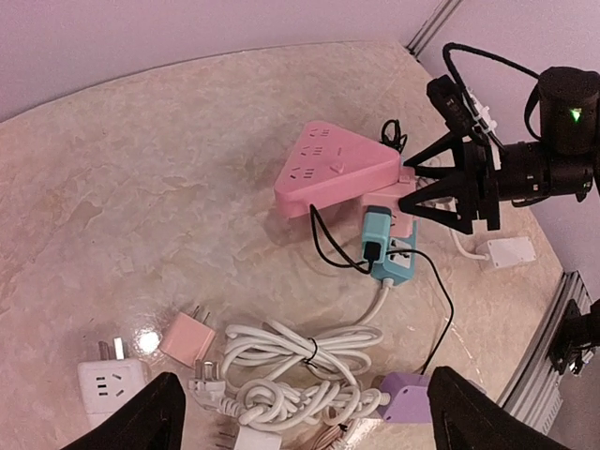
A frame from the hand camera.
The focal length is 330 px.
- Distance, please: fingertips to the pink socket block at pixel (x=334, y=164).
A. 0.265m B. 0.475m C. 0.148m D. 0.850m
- A
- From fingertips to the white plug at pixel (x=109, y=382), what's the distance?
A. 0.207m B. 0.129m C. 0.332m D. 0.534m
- A
